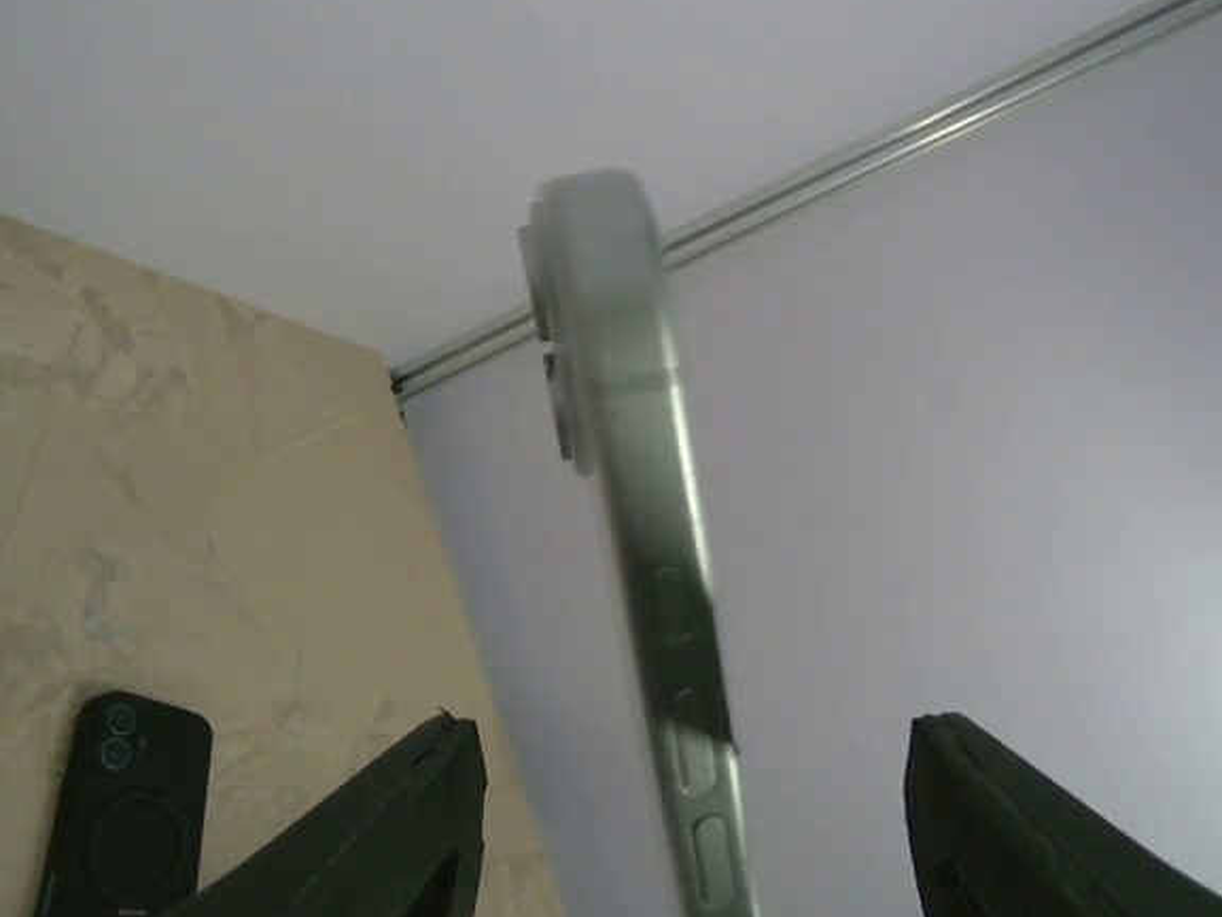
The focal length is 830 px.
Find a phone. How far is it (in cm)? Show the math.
Pixel: (124, 845)
Opposite edges: (54, 827), (197, 857)
Apparent size = √((197 - 54)² + (857 - 827)²) = 146 px
True size ≈ 7.1 cm
Depth = focal length · true size / apparent size = 830 · 7.1 / 146 = 40.4 cm
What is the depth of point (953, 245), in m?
0.804
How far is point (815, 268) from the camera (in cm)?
83.3
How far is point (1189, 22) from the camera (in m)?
0.760
